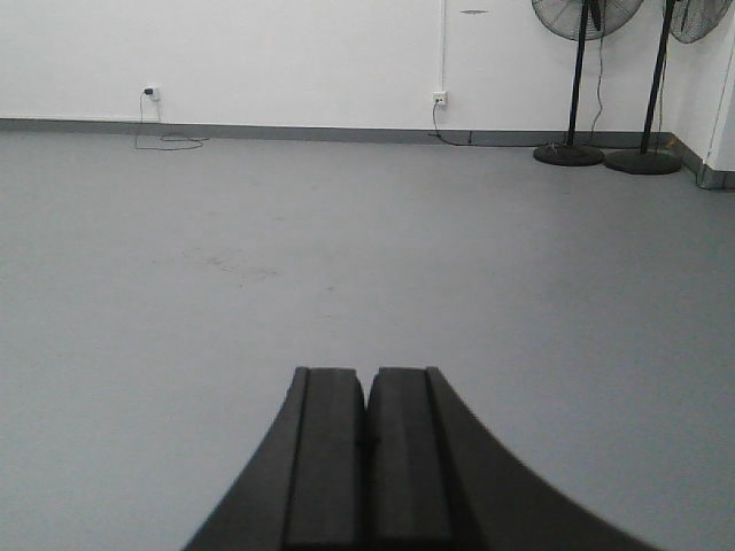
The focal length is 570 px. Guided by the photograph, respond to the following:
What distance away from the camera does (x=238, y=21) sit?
3.683 metres

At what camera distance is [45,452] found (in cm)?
134.6

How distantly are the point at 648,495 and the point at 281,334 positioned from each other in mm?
1061

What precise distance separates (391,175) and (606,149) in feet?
4.383

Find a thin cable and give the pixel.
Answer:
(169, 149)

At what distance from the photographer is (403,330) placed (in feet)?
5.829

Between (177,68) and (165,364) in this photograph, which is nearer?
(165,364)

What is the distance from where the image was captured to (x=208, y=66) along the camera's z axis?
3.862 meters

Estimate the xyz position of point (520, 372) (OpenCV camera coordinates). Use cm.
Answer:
(42.6, 32.7, 156.5)

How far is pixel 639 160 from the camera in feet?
10.339

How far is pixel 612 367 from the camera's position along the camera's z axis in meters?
1.574

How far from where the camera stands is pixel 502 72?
11.403 feet

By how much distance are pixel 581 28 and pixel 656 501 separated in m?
2.674

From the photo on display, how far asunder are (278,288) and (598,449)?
116.9 cm

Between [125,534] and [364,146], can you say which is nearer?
[125,534]

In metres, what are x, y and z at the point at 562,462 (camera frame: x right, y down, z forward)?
(0.438, 0.466, 1.276)

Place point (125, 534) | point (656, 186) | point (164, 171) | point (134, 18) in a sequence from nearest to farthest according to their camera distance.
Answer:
1. point (125, 534)
2. point (656, 186)
3. point (164, 171)
4. point (134, 18)

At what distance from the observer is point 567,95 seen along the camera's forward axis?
3432mm
